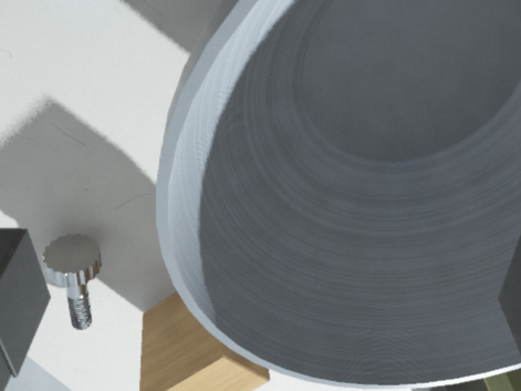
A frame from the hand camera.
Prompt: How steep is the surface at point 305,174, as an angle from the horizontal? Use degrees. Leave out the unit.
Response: 42

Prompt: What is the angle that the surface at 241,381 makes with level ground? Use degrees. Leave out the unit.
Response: 0

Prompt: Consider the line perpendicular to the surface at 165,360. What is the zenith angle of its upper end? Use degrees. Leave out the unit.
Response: 90

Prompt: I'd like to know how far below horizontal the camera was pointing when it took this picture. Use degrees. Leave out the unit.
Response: 48

